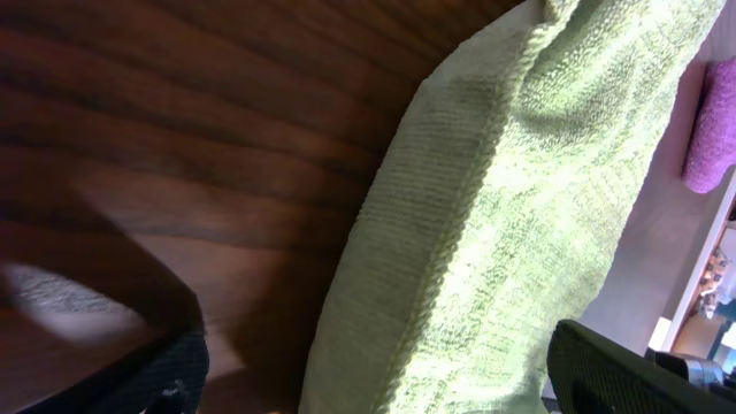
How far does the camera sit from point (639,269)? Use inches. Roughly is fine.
19 inches.
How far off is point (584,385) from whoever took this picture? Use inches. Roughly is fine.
3 inches.
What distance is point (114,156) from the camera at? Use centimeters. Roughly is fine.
8 centimeters.
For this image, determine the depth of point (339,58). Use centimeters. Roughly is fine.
10 centimeters.
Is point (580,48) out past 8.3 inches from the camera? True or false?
False.
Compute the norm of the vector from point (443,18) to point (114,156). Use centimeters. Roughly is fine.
10 centimeters.
